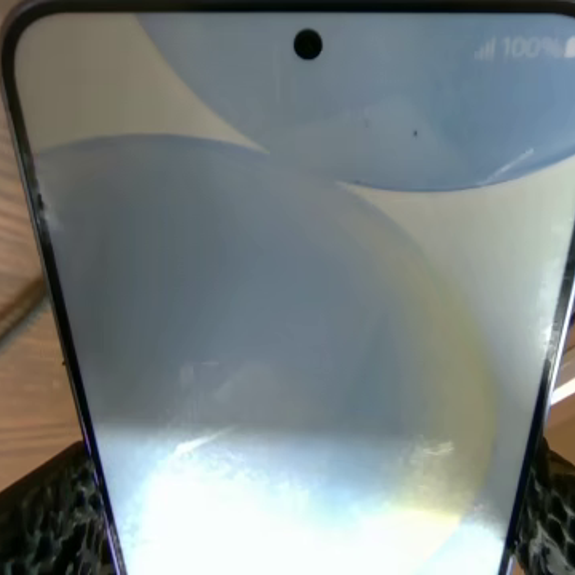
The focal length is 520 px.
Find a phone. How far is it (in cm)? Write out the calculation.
Position in the image: (312, 165)
Edges: (50, 286), (574, 286)
Size in the image = 574 - 50 = 524 px
Physical size ≈ 7.2 cm
Distance = focal length * physical size / size in the image = 520 * 7.2 / 524 = 7.1 cm
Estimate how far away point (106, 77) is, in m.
0.061
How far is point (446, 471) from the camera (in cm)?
8.5
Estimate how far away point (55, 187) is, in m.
0.067
